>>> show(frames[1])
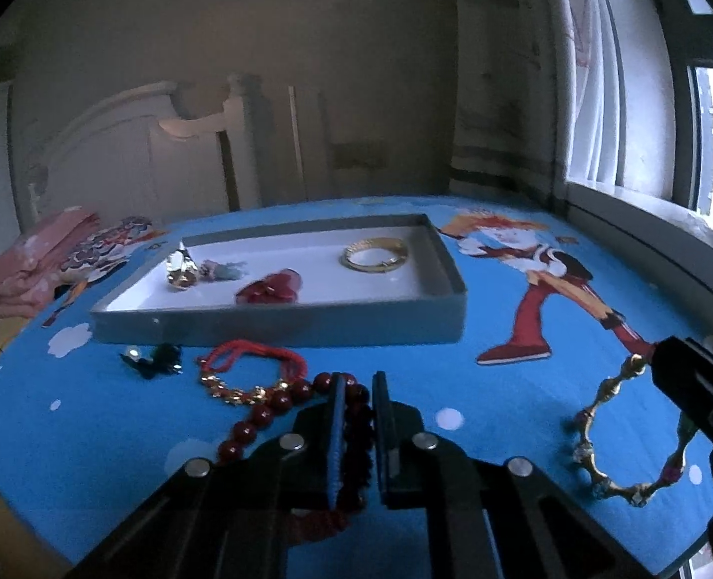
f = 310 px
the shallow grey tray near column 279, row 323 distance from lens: 17.8 centimeters
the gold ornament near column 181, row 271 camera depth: 27.2 centimeters
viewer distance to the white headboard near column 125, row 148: 88.8 centimeters
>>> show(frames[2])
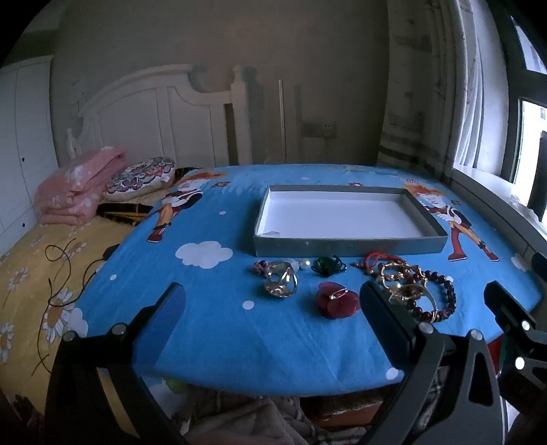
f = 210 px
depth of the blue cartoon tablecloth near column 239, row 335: 18.4 centimeters
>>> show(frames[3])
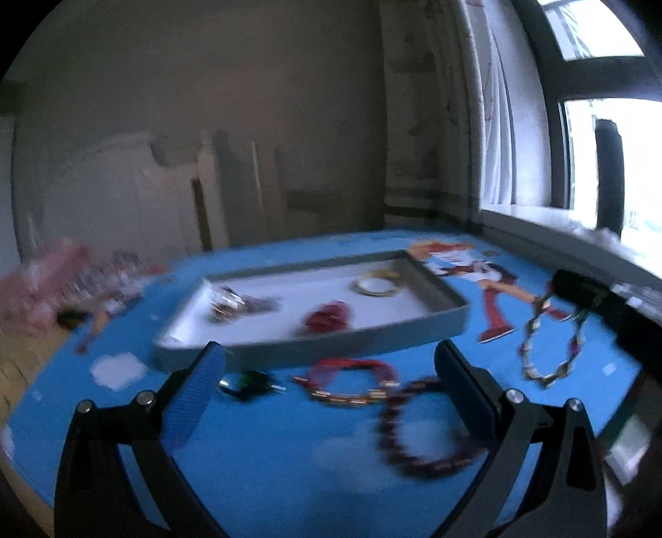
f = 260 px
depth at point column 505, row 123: 49.6 centimeters
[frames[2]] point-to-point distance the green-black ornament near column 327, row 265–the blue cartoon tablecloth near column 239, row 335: 13.3 centimeters
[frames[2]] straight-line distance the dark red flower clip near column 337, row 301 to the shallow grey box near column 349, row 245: 9.1 centimeters
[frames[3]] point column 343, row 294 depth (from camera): 32.0 centimeters
